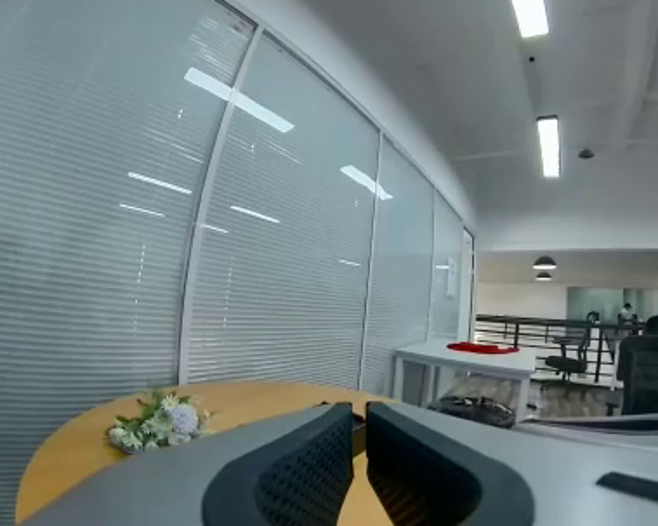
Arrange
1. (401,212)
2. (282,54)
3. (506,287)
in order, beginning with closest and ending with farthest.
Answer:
1. (282,54)
2. (401,212)
3. (506,287)

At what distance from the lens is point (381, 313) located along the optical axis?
178.9 centimetres

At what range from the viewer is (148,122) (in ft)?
2.54

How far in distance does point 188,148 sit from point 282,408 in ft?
3.11

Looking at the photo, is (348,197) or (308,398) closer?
(308,398)

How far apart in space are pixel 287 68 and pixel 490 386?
4.14 metres

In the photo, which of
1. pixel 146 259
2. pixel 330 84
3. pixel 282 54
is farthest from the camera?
pixel 330 84

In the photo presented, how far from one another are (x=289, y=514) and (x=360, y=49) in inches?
95.39

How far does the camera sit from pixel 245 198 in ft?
3.50

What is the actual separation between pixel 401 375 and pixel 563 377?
10.012ft

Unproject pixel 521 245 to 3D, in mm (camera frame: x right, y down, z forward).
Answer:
(3250, -340, 3777)

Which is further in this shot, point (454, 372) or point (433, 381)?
point (454, 372)

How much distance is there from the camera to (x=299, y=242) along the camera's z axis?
4.186ft

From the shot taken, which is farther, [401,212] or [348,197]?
[401,212]

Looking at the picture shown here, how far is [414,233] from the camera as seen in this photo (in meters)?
2.20

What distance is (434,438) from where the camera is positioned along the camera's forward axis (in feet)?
0.22

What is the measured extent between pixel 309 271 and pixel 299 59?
1166 millimetres

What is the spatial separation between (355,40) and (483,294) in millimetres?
4492

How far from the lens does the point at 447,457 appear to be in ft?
0.19

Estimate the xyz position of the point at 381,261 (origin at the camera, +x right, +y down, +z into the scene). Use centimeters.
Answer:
(36.2, -1.4, 180.3)

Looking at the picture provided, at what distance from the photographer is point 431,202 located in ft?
8.38

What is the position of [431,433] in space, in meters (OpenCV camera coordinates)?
(0.032, 0.055, 0.071)

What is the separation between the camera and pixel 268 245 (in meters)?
1.15
